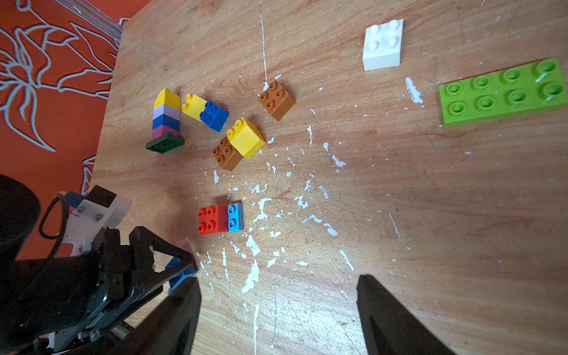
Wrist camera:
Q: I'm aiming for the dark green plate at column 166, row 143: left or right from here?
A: Left
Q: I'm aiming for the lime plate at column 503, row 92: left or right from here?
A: Right
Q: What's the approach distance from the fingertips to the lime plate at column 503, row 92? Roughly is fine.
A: 9cm
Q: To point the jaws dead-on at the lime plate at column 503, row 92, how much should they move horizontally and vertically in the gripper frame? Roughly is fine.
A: Right by 16cm and up by 7cm
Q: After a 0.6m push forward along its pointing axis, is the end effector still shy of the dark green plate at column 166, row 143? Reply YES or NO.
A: NO
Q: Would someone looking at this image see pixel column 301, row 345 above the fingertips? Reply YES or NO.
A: NO
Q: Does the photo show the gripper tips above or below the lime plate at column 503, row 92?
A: Below
